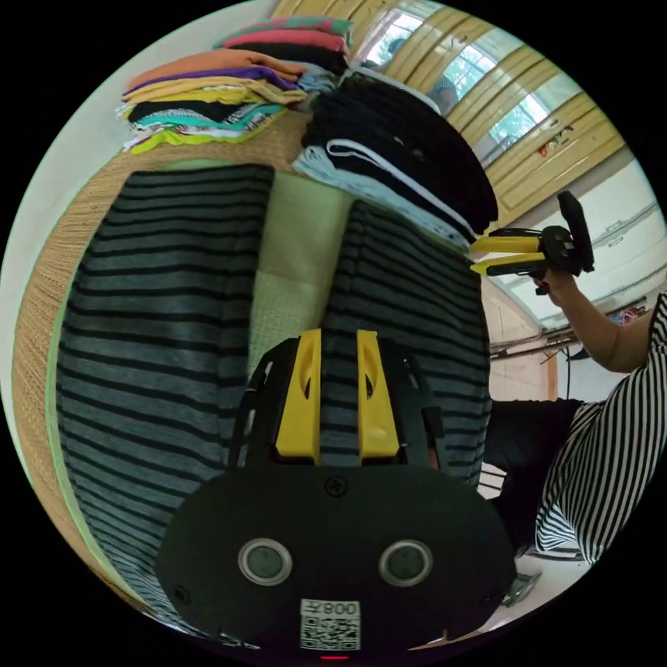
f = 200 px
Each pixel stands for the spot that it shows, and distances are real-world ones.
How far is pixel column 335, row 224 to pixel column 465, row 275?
201 mm

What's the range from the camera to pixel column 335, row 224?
203 mm

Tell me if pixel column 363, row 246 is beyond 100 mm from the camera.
yes

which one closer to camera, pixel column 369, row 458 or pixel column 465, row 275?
pixel column 369, row 458

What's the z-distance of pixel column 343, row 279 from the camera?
182 mm

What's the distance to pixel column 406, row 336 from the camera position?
195 mm

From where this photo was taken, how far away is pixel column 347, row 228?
202 mm

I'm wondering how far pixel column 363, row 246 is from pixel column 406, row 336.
108 mm

